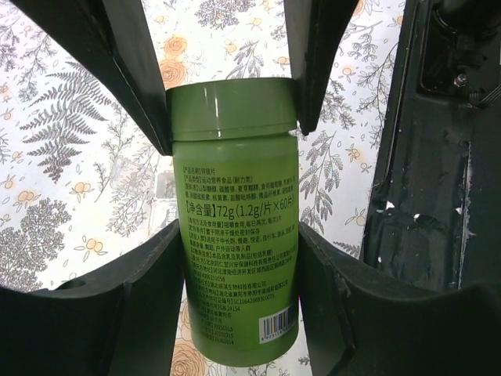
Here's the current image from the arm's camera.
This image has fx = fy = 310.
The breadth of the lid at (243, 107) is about 2 centimeters.
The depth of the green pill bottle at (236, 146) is 10 centimeters.
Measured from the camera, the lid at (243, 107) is 10 centimeters away.
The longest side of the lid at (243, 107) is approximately 4 centimeters.
